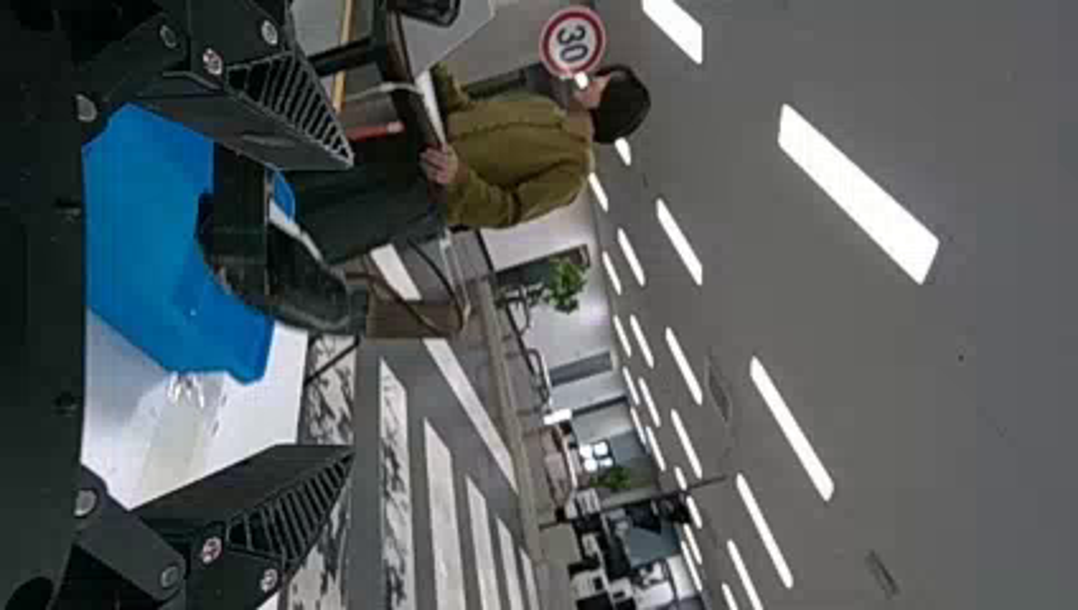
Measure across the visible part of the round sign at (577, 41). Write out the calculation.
Physical span ≈ 45.1 cm
Edge pixels: (542, 41), (606, 41)
Apparent span = 606 - 542 = 64 px
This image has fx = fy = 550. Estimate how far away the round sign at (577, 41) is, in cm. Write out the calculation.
Depth = focal length × physical span / apparent span = 550 × 45.1 / 64 = 387.6 cm
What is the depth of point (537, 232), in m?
9.768
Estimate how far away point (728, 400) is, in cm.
600.4
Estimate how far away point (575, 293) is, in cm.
966.4
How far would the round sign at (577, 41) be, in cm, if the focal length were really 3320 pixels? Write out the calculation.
Depth = focal length × physical span / apparent span = 3320 × 45.1 / 64 = 2339.6 cm
